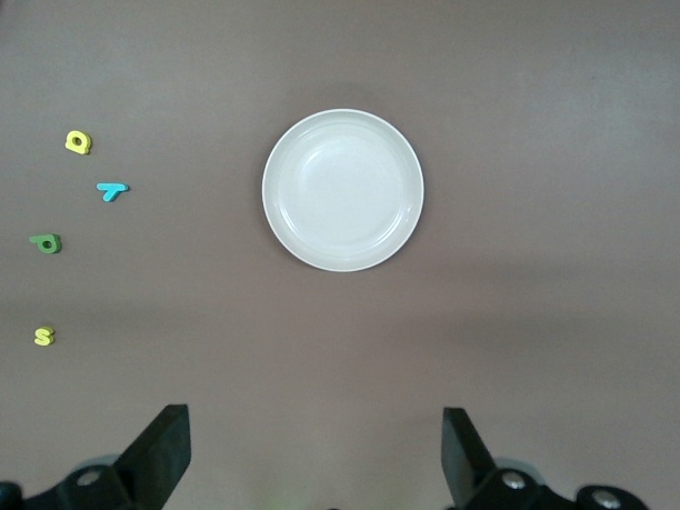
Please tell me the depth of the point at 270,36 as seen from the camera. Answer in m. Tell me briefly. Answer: 0.511m or so.
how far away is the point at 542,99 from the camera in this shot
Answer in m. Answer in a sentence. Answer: Its depth is about 0.528m.
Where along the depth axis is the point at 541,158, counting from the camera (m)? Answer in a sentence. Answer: The depth is 0.543m.
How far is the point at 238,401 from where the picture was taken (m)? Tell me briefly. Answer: 0.616m from the camera.
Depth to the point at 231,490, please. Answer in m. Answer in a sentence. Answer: I'd estimate 0.649m.
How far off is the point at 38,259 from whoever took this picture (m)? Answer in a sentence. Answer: Its depth is about 0.570m.
